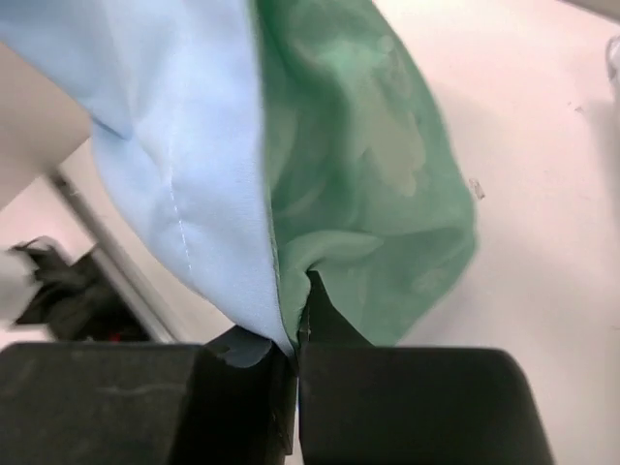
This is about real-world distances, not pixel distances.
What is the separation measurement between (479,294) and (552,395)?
0.385ft

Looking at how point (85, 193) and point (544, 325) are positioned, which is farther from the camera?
point (85, 193)

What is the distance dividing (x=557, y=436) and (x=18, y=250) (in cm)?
56.9

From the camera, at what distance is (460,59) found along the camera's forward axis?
0.527 metres

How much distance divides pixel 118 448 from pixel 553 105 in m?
0.574

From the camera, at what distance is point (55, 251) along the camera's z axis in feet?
1.394

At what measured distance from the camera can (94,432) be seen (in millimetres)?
29

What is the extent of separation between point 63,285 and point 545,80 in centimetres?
62.7

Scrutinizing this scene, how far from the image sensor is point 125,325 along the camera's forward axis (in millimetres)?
490

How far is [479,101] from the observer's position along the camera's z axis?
0.498 meters

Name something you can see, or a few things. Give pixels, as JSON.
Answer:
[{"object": "pillowcase", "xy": [358, 165]}]

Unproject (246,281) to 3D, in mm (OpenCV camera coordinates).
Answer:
(-17, 12, 90)

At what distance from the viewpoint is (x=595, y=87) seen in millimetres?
476

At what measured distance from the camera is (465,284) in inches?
16.77

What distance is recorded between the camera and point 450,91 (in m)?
0.513

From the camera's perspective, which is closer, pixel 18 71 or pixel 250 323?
pixel 250 323

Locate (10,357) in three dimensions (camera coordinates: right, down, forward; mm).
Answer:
(-27, 11, 33)

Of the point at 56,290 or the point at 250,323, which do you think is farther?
the point at 56,290
